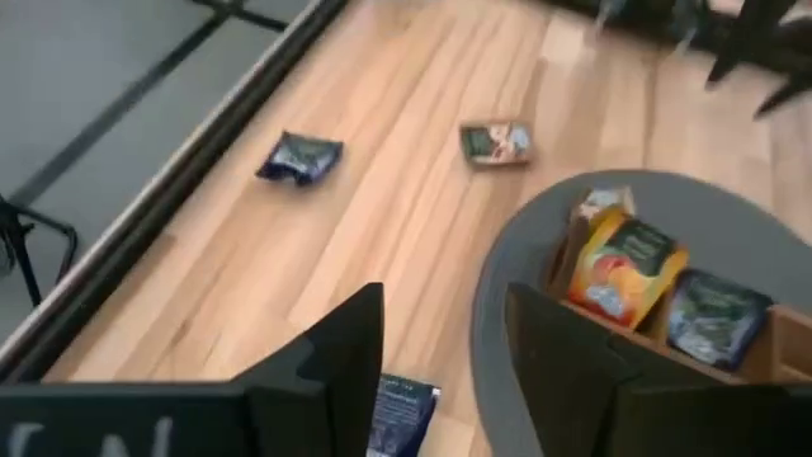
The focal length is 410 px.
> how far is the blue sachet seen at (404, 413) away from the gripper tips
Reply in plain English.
The separation between the fingertips and the blue sachet seen at (404, 413) measures 7.7 inches.
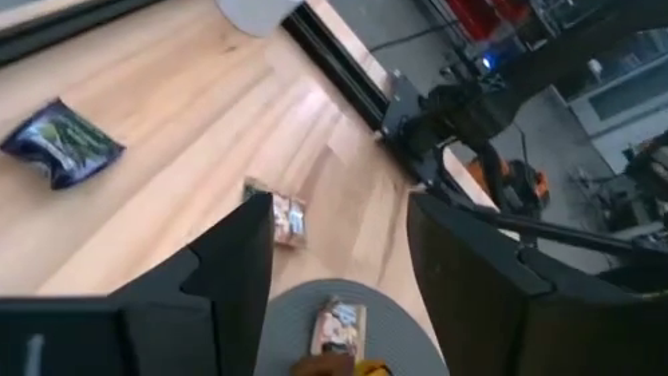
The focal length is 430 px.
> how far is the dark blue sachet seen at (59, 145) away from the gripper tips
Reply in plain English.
The separation between the fingertips and the dark blue sachet seen at (59, 145) measures 10.5 inches.
